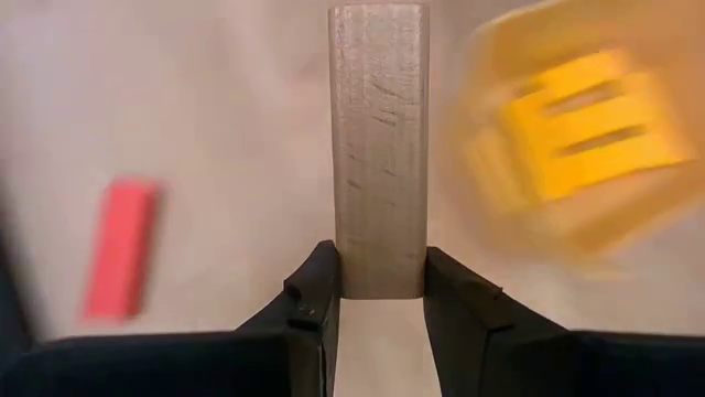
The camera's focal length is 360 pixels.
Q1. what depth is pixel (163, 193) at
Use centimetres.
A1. 21.7 cm

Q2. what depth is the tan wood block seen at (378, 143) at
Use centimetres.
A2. 9.0 cm

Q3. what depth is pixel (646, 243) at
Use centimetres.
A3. 26.5 cm

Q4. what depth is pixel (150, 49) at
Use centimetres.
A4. 23.3 cm

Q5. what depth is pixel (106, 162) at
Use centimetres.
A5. 21.5 cm

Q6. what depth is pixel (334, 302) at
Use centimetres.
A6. 7.7 cm

